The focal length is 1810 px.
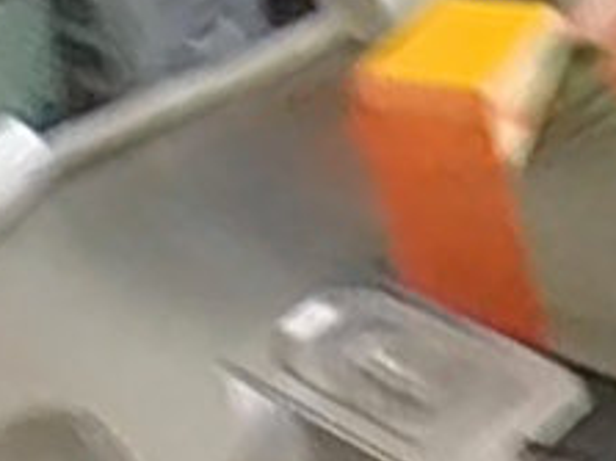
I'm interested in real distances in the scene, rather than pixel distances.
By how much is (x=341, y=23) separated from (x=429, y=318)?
0.46 m

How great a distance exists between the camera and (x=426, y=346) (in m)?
1.01

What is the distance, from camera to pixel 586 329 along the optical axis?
3.588 feet

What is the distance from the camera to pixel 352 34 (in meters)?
1.45

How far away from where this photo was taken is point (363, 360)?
1.02 metres

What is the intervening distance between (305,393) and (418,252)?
14.7cm

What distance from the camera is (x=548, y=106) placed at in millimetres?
1015

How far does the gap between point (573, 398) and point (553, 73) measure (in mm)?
180

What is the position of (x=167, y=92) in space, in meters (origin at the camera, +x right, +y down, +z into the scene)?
(-0.104, -0.102, 1.349)

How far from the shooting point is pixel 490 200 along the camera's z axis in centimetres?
107.8

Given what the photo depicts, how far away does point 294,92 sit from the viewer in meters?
1.55

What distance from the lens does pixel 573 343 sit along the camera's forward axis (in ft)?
3.62

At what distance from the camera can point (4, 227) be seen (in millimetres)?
1294

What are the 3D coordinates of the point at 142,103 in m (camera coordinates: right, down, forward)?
(-0.120, -0.092, 1.332)

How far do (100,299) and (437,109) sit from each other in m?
0.36

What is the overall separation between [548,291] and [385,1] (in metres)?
0.39

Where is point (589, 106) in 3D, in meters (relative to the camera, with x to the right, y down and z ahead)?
(0.156, -0.069, 0.999)

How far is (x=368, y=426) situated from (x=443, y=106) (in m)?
0.20
